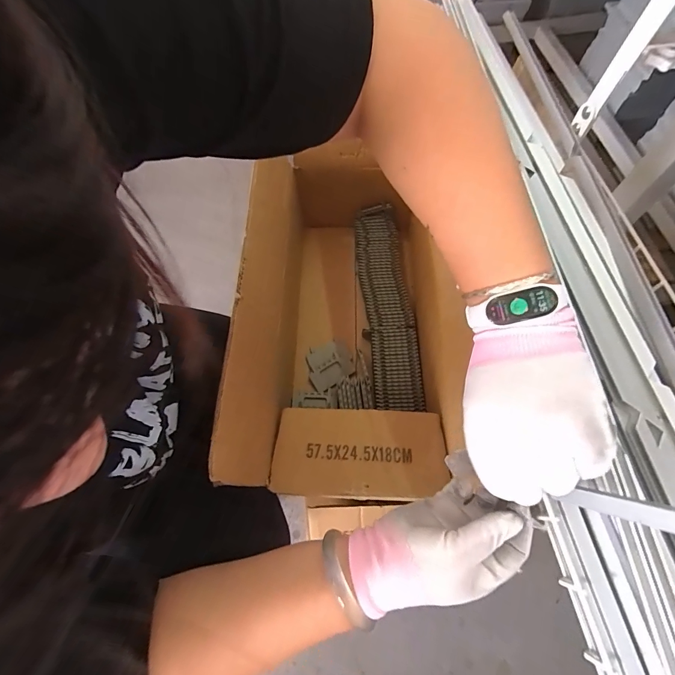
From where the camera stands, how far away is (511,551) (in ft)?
0.94

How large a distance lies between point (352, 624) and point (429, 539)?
0.289 feet

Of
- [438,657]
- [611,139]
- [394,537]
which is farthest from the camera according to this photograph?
[611,139]

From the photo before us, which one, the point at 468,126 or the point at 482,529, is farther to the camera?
the point at 482,529

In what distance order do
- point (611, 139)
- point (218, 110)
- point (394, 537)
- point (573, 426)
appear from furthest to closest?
point (611, 139) > point (394, 537) > point (218, 110) > point (573, 426)

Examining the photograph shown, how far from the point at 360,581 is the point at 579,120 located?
521mm

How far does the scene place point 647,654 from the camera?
0.24 meters

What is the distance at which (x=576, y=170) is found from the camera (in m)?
0.40

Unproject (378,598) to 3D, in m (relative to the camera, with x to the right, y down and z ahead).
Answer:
(0.031, 0.198, 0.275)

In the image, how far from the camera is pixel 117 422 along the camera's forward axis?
0.30 metres

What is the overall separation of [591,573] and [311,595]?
207mm

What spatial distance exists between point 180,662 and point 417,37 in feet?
1.52

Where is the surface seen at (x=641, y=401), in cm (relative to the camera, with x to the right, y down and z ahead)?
(24.3, 5.1, 29.1)

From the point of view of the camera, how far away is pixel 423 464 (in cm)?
49.3

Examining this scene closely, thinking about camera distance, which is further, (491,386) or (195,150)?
(195,150)

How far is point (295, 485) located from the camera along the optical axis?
47.3 centimetres

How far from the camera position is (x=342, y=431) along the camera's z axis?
1.707ft

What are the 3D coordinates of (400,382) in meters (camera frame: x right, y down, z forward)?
(0.116, 0.084, 0.672)

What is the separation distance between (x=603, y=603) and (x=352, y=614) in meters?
0.18

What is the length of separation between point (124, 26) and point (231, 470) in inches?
15.22

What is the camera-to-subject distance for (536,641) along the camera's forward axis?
685 mm

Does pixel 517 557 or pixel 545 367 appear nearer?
pixel 545 367

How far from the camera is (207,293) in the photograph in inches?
28.97
